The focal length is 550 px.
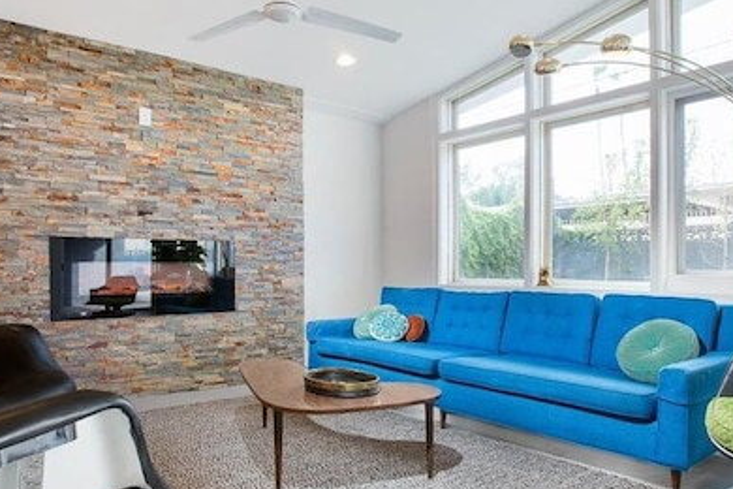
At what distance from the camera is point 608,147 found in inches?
176

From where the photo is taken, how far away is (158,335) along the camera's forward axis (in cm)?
459

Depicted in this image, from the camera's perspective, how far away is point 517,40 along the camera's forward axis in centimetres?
302

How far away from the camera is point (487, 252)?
5444mm

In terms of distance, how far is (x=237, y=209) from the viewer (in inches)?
200

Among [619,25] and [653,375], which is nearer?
[653,375]

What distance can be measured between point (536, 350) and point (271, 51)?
320cm

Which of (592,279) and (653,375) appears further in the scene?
(592,279)

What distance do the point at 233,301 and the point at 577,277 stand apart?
3030mm

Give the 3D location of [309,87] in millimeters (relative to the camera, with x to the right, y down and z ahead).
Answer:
(-541, -1497, 5419)

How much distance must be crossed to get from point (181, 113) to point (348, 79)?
60.8 inches

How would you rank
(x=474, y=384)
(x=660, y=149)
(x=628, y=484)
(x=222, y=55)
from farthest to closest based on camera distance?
(x=222, y=55)
(x=660, y=149)
(x=474, y=384)
(x=628, y=484)

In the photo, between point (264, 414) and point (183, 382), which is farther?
point (183, 382)

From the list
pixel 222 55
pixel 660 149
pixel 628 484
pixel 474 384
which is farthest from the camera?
pixel 222 55

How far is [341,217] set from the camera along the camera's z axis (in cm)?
604

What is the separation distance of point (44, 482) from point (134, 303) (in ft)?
11.0

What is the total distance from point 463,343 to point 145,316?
256 centimetres

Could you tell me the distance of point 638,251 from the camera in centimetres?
422

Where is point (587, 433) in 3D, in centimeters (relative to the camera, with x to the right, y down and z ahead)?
(111, 95, 269)

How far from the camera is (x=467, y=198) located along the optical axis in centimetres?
571

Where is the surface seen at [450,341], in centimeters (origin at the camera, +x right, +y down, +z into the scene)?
(65, 75, 422)

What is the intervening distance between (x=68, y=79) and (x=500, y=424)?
3930mm

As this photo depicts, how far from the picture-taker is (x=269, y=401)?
2.51 metres
